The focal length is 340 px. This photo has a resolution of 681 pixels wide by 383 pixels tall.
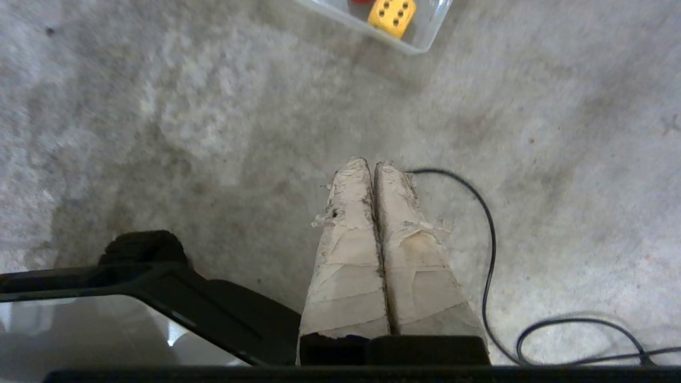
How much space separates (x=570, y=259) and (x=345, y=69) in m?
0.45

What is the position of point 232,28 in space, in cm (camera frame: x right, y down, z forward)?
(-15.7, -23.5, 48.9)

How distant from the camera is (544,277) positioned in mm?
533

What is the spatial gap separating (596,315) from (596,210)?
0.573ft

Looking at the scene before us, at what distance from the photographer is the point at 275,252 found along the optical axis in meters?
0.55

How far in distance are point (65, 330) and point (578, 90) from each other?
673 millimetres

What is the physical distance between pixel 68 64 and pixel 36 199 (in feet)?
0.75

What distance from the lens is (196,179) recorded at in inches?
21.04

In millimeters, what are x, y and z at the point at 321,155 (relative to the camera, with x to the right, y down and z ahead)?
(-30, -56, 517)

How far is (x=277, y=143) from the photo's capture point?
20.33 inches

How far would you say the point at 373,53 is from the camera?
485mm

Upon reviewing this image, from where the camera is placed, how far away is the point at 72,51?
1.668 ft

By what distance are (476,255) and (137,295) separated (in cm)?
45.4

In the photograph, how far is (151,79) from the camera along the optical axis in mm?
509

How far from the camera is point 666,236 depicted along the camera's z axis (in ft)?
1.68

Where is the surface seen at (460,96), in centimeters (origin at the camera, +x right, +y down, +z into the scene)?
(17.0, -13.9, 48.9)

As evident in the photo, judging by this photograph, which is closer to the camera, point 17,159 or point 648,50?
point 648,50

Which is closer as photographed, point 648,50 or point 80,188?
point 648,50

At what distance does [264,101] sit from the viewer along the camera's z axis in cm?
50.6

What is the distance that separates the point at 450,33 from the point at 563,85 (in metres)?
0.18
